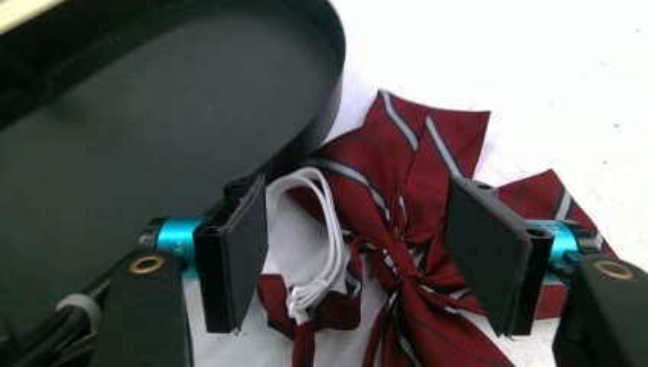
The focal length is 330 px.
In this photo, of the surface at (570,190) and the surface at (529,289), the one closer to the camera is the surface at (529,289).
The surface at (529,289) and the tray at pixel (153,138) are 7.0 inches apart.
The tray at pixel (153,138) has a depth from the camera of 6.9 inches.
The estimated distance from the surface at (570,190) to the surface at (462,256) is 4.6 inches.
